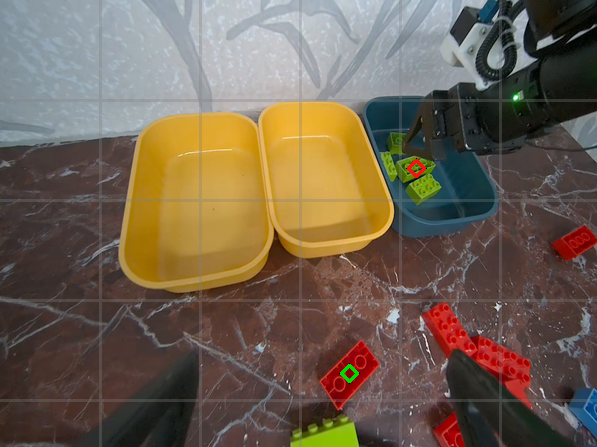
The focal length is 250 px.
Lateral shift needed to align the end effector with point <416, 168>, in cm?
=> 16.6 cm right
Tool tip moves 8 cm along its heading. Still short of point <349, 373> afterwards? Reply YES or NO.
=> YES
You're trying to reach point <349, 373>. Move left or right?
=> right
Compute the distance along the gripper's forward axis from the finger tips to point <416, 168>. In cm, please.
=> 36.1 cm
